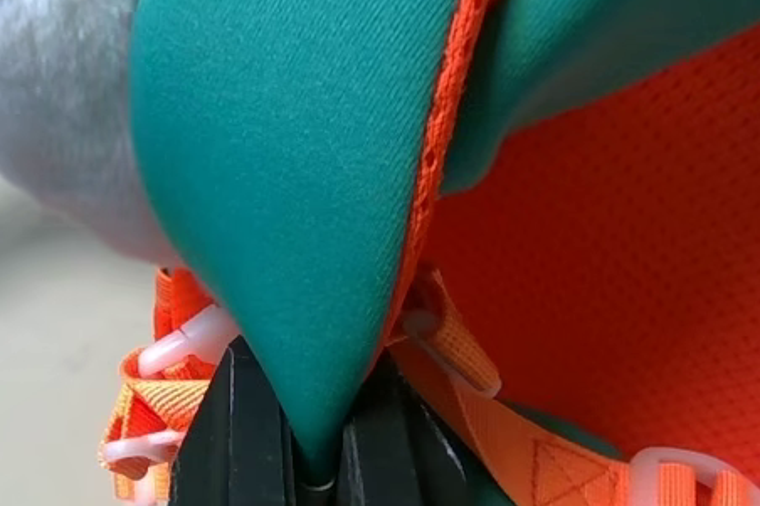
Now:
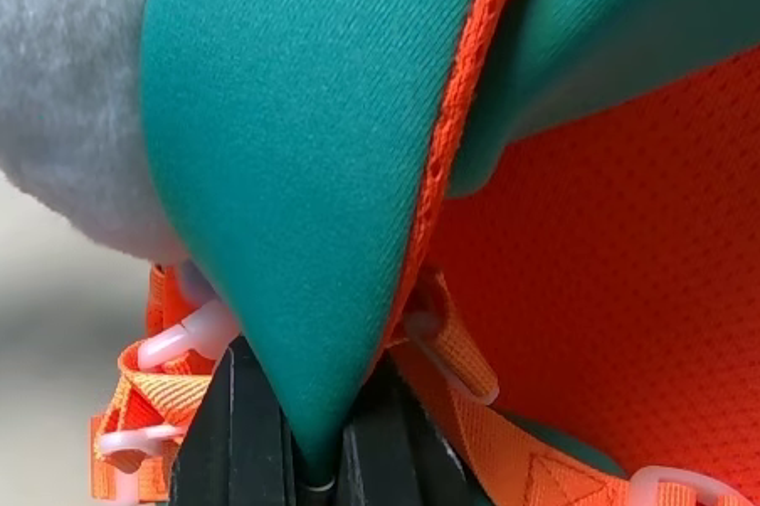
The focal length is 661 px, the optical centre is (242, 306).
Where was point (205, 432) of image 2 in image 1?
on the gripper
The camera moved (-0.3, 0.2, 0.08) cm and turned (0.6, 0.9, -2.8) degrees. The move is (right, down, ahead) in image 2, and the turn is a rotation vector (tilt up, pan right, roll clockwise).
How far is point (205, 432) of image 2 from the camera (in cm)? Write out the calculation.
Same point in image 1: it moves with the camera, so can't triangulate
Estimated depth ≈ 8.9 cm
